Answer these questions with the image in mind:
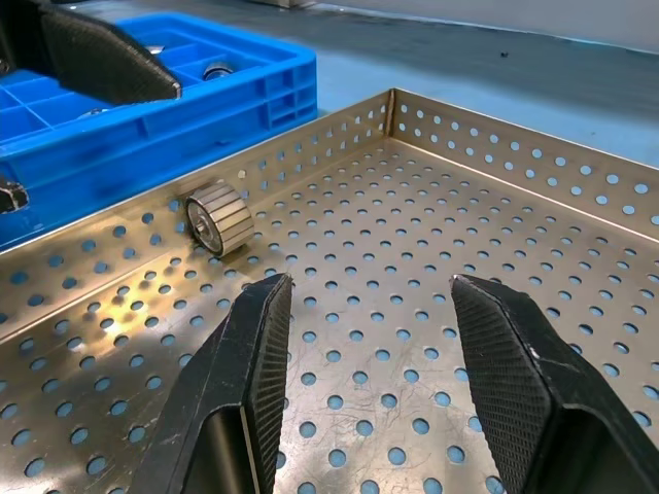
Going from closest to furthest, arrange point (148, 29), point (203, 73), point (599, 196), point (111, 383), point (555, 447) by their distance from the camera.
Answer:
point (555, 447), point (111, 383), point (599, 196), point (203, 73), point (148, 29)

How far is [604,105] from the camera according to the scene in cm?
36.9

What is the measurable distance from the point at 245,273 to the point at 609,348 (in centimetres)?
17.6

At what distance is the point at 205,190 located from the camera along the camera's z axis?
220mm

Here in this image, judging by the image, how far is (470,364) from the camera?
92 mm

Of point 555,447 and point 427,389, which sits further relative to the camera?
point 427,389

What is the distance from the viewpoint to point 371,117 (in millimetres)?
301

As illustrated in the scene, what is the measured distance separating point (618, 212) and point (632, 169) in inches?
1.06

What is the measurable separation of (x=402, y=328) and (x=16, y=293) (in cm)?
17.5

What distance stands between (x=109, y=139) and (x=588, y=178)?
0.922ft

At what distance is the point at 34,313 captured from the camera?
190mm

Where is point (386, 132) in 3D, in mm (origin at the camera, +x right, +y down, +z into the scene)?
(51, -92, 322)

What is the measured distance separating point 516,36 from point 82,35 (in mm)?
591

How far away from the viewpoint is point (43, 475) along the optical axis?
0.140 m

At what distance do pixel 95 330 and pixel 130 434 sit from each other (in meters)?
0.058

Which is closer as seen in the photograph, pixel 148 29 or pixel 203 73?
pixel 203 73

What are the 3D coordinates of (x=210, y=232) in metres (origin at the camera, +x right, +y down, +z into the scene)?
(-0.060, -0.008, 0.216)

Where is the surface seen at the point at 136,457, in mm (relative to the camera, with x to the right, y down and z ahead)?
(-68, 77, 145)

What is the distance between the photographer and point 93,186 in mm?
227

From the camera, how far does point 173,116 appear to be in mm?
243

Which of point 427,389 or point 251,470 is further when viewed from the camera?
point 427,389

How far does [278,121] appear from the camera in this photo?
302 mm

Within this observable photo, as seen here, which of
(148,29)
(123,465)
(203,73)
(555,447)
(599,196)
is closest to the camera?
(555,447)
